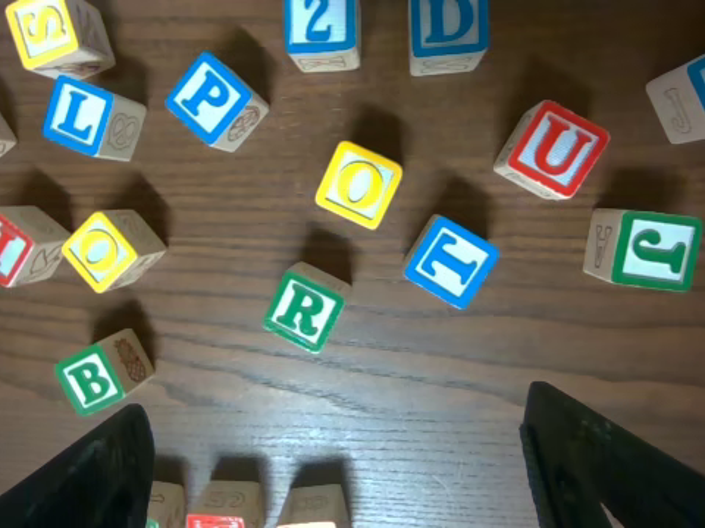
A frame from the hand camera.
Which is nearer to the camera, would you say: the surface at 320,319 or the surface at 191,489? The surface at 320,319.
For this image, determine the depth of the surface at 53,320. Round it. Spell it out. Twenty-six centimetres.
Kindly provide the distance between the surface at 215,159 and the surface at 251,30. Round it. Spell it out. Six centimetres.
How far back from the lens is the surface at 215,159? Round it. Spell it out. Twenty-four centimetres.
